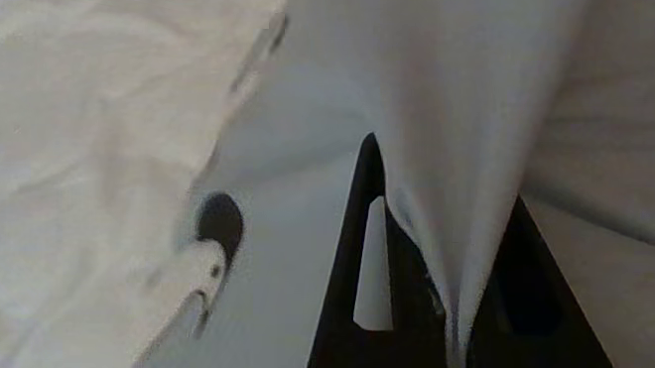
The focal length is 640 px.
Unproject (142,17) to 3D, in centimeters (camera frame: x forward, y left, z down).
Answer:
(83.9, 23.7, -21.5)

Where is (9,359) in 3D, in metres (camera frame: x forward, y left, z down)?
(0.586, 0.278, 0.154)

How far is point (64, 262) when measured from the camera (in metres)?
0.634

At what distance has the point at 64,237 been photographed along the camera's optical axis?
0.655 m

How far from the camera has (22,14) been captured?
0.956 m

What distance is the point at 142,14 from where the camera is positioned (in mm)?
842

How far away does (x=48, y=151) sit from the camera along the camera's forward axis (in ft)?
2.445

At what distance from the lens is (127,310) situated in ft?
1.877

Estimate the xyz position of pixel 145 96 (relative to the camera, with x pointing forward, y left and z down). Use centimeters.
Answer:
(74.0, 20.5, -9.9)

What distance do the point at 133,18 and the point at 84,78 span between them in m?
0.105

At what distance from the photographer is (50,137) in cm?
75.9

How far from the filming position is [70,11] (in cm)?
91.3

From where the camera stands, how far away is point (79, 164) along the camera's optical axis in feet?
2.339
